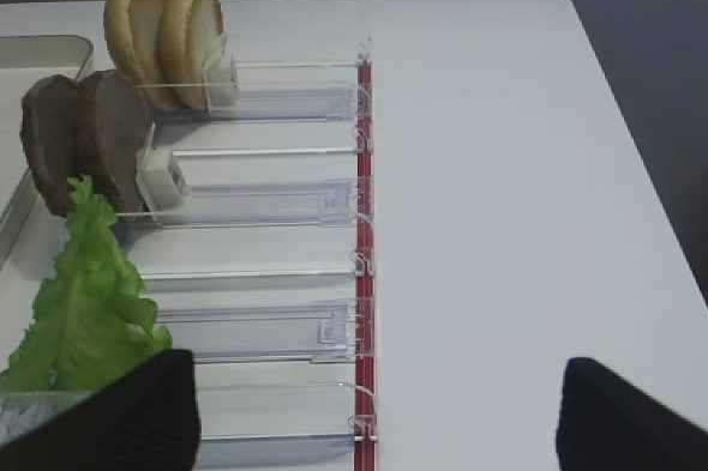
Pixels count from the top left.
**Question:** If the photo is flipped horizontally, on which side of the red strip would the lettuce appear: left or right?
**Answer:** right

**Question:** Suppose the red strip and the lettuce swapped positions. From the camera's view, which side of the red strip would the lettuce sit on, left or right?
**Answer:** right

